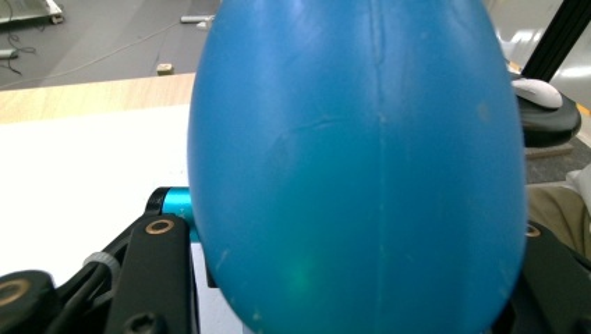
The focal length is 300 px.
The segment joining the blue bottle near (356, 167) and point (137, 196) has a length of 25 cm.
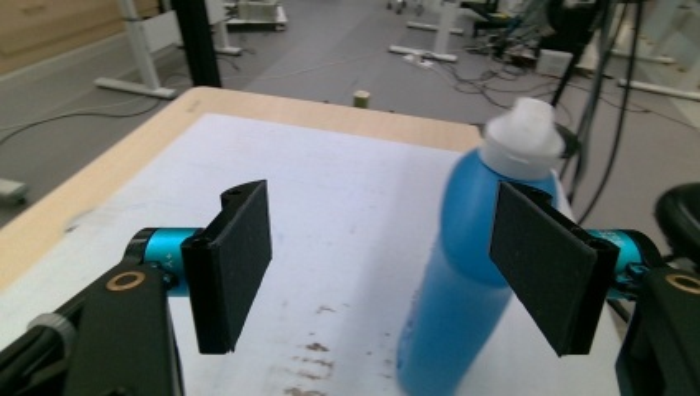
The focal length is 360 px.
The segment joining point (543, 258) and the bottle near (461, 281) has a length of 9 cm.
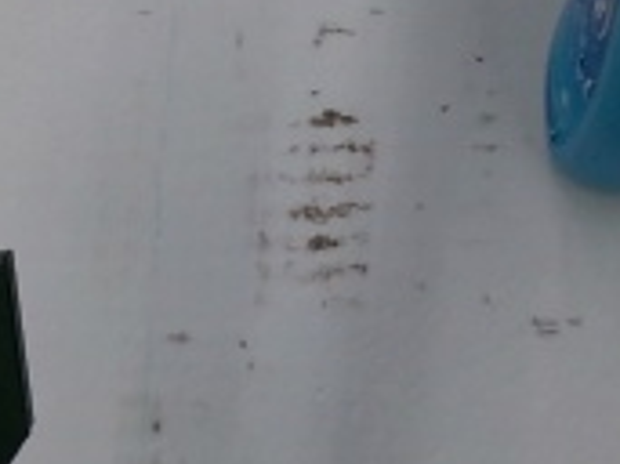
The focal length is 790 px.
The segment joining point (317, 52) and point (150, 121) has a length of 7 cm.
